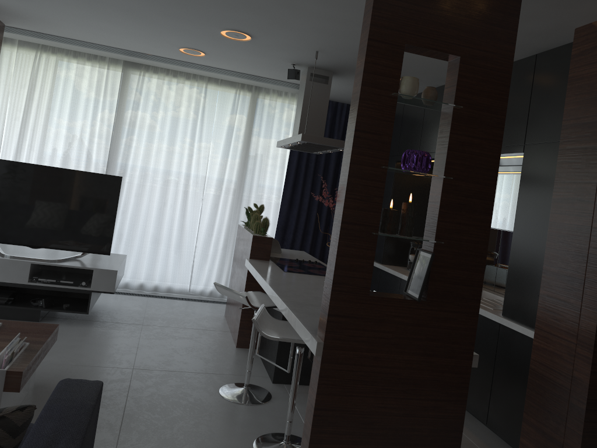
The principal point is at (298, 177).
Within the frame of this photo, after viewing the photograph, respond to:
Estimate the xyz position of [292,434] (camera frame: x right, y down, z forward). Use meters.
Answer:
(-0.04, 1.47, 2.96)

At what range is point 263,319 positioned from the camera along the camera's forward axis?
279 centimetres

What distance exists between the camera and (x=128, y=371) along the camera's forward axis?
3.52 meters

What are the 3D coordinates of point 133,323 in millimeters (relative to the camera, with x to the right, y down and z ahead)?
(-1480, 1306, 4628)

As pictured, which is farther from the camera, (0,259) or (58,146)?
(58,146)

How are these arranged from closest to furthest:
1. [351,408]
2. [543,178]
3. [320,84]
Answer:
[351,408] < [543,178] < [320,84]

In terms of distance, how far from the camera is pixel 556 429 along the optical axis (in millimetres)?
2671

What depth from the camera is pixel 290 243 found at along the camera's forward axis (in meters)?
6.20

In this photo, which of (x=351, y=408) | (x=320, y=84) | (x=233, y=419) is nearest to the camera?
(x=351, y=408)

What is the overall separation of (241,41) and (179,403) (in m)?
2.74

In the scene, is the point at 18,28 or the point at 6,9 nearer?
the point at 6,9

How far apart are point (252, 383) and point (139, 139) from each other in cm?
326

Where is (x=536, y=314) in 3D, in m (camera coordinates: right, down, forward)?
(1.45, 0.83, 3.13)

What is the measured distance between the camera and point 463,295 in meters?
2.36

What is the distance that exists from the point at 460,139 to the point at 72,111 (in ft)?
15.3

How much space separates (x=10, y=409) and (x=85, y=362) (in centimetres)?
237

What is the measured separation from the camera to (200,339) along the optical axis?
4.46m

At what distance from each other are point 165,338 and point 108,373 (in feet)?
3.02

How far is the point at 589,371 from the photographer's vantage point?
2.53 meters

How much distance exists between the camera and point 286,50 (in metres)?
4.35

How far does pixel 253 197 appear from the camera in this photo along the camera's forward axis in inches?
244

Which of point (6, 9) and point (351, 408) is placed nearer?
point (351, 408)

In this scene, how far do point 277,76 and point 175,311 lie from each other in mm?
2639
